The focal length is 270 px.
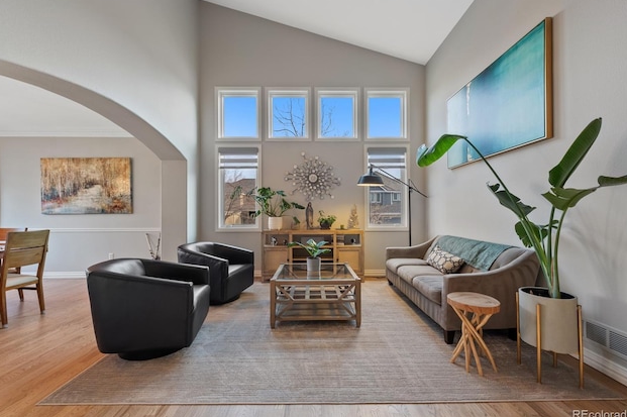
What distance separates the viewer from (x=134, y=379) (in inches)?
79.6

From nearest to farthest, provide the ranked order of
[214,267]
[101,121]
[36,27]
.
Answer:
1. [36,27]
2. [214,267]
3. [101,121]

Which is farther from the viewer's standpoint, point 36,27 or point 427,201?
point 427,201

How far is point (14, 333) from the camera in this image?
2.78 metres

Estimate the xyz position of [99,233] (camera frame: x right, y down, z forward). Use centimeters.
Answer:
(-393, 47, 507)

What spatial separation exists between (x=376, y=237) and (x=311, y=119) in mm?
2555

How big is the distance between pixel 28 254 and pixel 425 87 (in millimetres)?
6422

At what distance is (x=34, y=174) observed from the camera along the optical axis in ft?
16.6

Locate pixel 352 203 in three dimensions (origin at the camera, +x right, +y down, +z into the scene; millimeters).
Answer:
(749, -95, 5199)

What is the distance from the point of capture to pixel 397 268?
3.82 meters

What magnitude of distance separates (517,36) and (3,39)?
14.3ft

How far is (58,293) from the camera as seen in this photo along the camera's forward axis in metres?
4.08

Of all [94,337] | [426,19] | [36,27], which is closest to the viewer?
[36,27]

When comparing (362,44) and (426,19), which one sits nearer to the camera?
(426,19)

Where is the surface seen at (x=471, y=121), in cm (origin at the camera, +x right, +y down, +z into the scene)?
(205, -113, 356)

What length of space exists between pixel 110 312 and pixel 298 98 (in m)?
4.47

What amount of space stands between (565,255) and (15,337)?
202 inches

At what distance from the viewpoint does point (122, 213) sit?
512 centimetres

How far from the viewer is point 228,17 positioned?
5187mm

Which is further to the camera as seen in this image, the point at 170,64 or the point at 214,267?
the point at 170,64

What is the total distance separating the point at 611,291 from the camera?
1.97 m

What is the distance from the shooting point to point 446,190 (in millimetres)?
4342

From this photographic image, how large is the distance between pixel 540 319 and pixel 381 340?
4.11ft
